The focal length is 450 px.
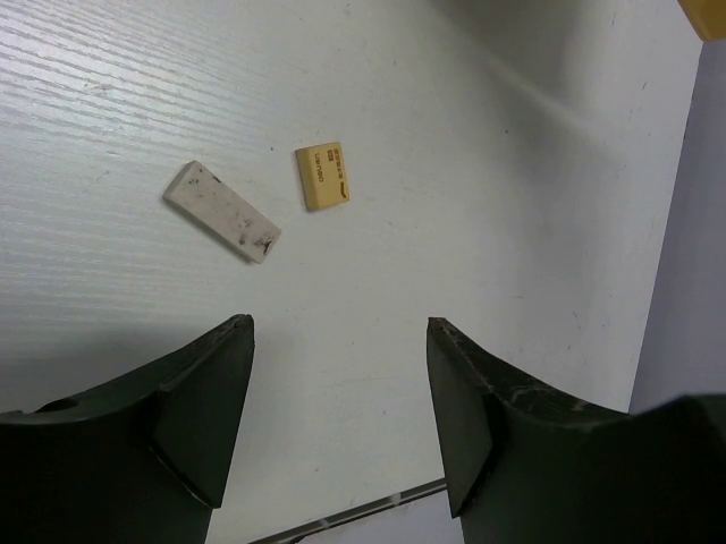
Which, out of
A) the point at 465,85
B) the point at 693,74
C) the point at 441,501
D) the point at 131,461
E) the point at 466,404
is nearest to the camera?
the point at 131,461

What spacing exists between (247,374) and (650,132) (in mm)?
585

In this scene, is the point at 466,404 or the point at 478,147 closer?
the point at 466,404

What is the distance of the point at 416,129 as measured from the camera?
11.29 inches

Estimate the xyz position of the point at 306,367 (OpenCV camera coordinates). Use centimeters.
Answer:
(-2.8, 5.4, 26.1)

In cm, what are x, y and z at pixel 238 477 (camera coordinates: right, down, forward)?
(-6.4, 11.1, 24.4)

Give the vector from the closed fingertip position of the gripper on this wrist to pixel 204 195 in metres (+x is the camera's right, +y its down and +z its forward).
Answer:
(-0.061, -0.053, 0.048)

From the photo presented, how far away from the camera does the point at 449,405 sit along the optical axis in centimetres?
11.1

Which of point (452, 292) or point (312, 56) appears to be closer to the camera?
point (312, 56)

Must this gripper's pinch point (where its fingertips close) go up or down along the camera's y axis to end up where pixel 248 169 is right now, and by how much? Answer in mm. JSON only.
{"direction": "up", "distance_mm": 70}

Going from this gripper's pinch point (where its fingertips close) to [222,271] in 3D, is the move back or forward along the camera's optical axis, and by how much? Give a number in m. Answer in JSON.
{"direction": "forward", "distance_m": 0.070}

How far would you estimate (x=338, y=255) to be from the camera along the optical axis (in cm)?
26.3

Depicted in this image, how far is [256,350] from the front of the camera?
239mm

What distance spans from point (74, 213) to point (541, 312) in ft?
1.280

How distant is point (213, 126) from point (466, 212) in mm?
196

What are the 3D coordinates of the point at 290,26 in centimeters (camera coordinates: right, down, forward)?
(-3.2, -12.5, 22.2)

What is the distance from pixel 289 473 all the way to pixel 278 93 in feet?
0.703

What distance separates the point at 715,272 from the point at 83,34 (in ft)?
2.434

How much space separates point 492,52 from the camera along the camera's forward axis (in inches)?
12.70

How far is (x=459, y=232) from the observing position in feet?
1.083

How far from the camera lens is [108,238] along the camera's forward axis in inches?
7.32

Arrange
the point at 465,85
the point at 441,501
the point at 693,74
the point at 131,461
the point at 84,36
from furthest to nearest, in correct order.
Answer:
the point at 693,74, the point at 441,501, the point at 465,85, the point at 84,36, the point at 131,461

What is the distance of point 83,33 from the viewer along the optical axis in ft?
0.555

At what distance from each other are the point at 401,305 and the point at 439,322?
16.6 centimetres

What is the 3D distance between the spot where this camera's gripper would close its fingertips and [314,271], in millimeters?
108

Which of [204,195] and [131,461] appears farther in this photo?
[204,195]

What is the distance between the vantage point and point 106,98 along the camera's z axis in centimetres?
17.7
